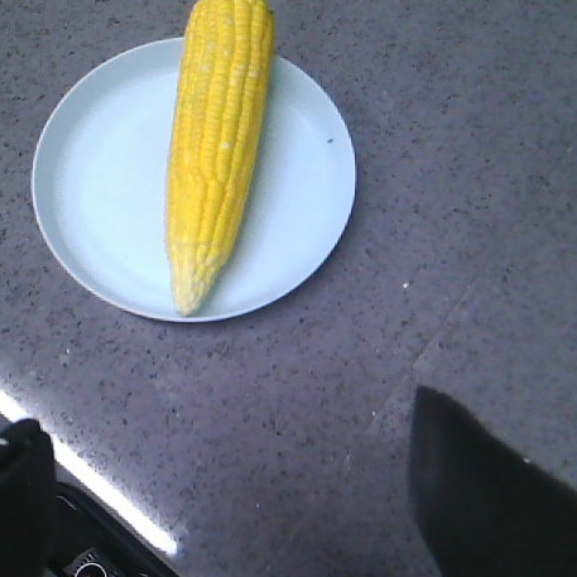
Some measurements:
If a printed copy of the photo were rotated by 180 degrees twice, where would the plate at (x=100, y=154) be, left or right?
left
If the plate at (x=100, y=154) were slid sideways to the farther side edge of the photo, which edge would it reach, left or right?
right
